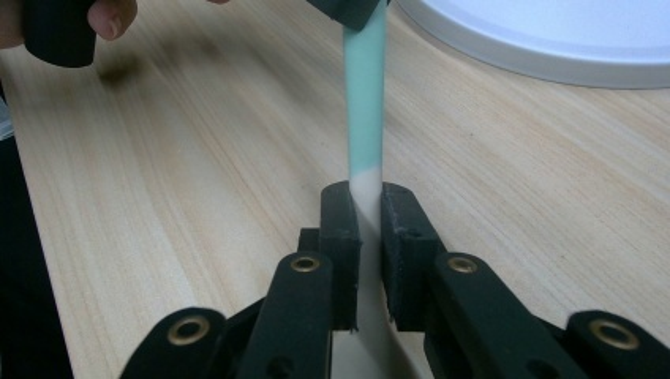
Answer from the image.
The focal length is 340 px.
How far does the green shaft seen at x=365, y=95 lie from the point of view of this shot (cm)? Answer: Approx. 8.1cm.
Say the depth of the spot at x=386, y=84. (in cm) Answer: Approx. 15.9cm.
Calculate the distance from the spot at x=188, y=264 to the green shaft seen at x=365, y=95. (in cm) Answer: Approx. 9.0cm.
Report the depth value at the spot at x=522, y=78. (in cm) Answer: Approx. 15.0cm.
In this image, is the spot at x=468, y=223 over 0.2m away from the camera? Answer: No.
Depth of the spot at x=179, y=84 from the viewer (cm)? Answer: Approx. 17.2cm.
